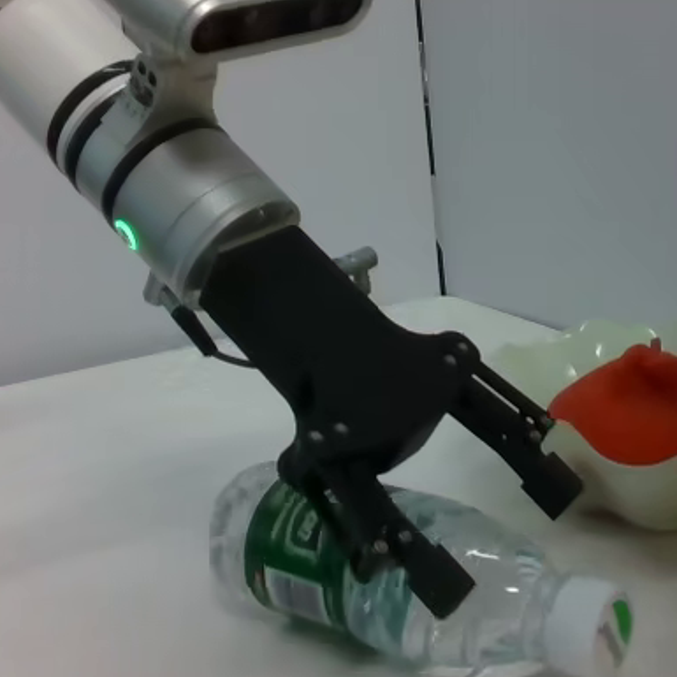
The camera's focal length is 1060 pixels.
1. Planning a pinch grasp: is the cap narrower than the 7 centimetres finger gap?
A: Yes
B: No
A
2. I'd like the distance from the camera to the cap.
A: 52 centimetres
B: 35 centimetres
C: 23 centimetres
B
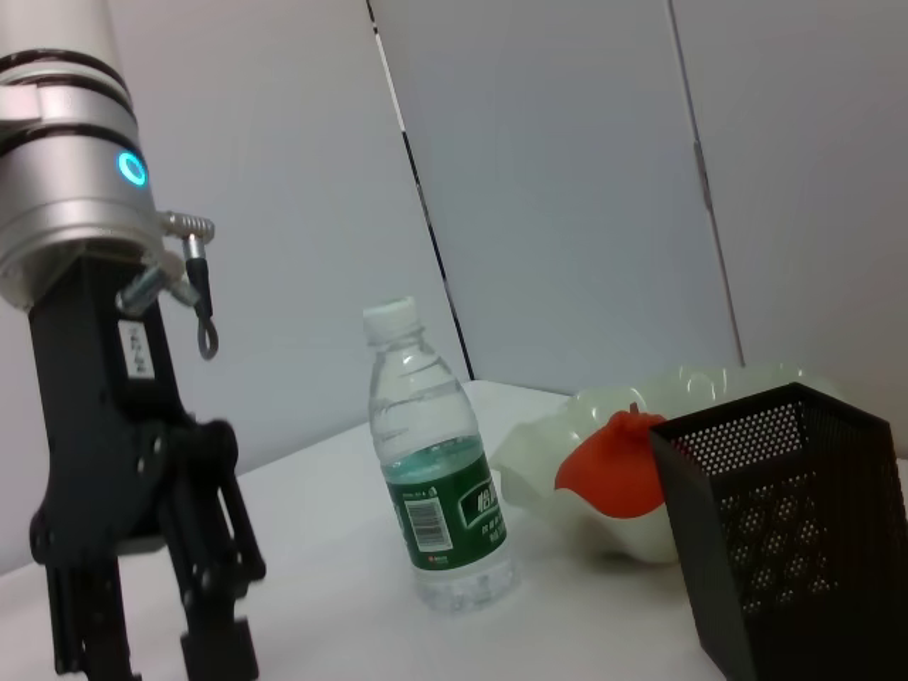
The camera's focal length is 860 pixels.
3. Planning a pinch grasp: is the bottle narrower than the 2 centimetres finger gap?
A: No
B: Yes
A
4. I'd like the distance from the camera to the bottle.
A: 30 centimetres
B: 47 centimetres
B
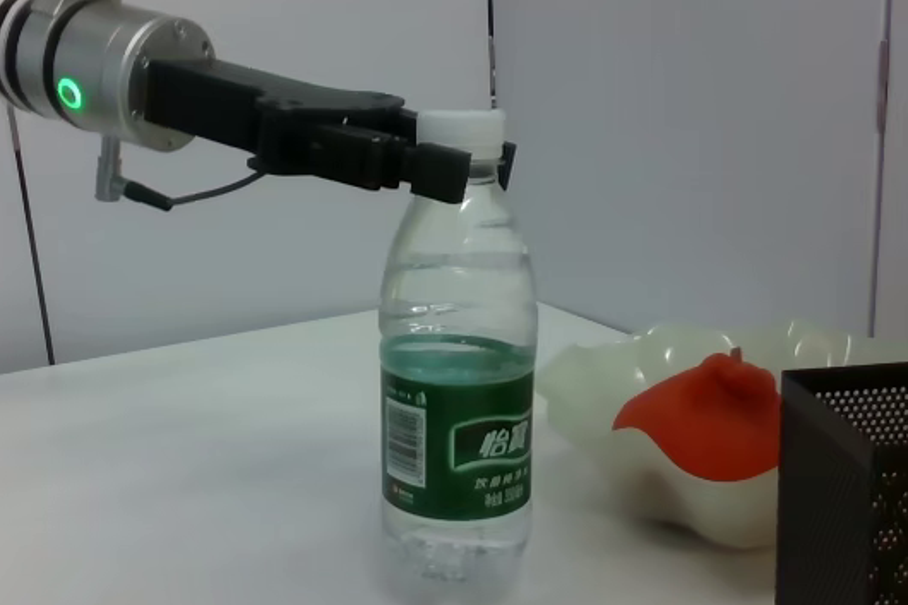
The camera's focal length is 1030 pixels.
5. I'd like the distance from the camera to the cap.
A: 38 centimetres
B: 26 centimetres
A
